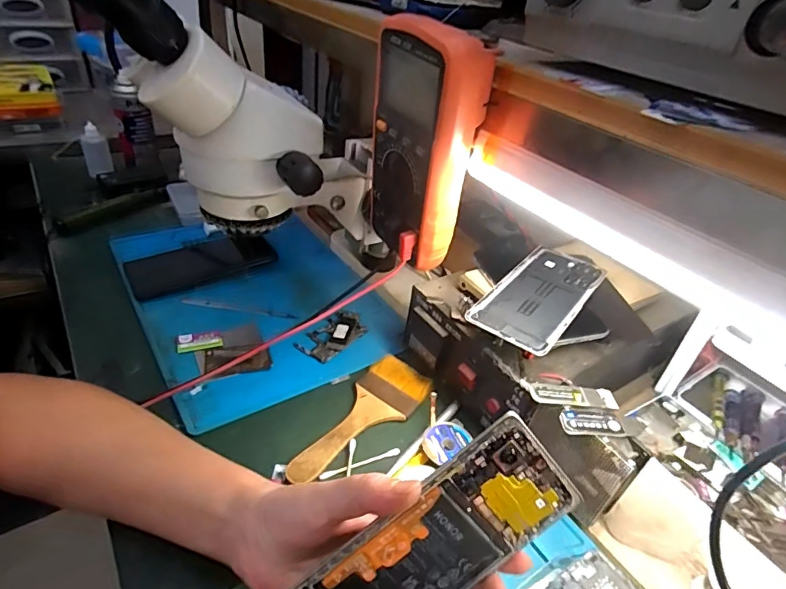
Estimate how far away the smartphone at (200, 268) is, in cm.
58.0
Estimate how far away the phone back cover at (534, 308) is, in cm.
42.9
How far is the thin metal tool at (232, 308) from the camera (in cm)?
53.0
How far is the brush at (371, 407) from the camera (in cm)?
42.7
